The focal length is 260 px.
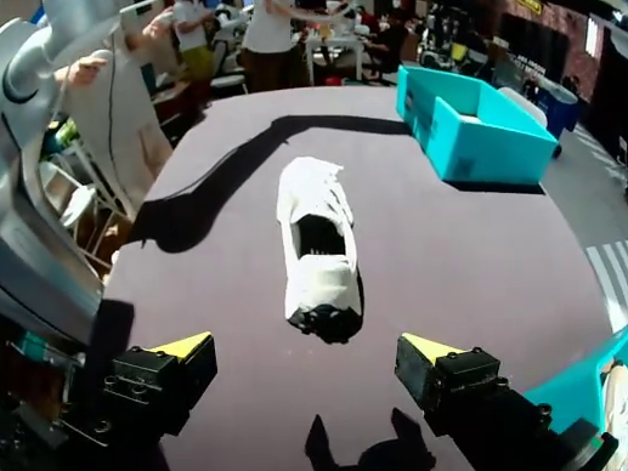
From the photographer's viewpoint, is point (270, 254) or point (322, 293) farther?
point (270, 254)

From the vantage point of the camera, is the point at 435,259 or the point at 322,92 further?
the point at 322,92

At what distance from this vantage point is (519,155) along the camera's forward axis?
0.390 metres

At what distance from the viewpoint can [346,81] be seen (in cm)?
209.7

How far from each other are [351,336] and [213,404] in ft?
0.620

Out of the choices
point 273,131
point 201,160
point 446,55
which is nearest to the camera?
point 201,160

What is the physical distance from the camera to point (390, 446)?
19.9 centimetres

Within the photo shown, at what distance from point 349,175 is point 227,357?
1.244 feet

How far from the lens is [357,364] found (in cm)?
26.7

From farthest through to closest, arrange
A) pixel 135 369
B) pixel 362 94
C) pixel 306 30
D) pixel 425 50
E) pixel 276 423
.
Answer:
pixel 425 50
pixel 306 30
pixel 362 94
pixel 276 423
pixel 135 369

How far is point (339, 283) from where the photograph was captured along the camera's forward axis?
0.228m

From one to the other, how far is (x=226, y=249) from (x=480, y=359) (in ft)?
1.223

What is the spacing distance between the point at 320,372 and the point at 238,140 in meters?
0.569

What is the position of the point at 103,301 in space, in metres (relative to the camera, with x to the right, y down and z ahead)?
(-0.368, 0.112, 0.325)

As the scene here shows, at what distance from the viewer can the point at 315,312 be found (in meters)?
0.242

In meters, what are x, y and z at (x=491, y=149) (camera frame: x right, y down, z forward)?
(0.342, -0.168, 0.388)

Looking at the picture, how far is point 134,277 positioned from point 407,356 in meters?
0.436

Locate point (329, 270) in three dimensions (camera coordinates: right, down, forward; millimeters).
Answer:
(14, 30, 219)

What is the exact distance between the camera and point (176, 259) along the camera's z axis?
1.240ft

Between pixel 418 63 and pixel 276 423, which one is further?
pixel 418 63

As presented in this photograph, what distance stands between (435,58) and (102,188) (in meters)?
4.973

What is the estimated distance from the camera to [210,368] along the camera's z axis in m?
0.103

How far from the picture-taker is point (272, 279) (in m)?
0.347
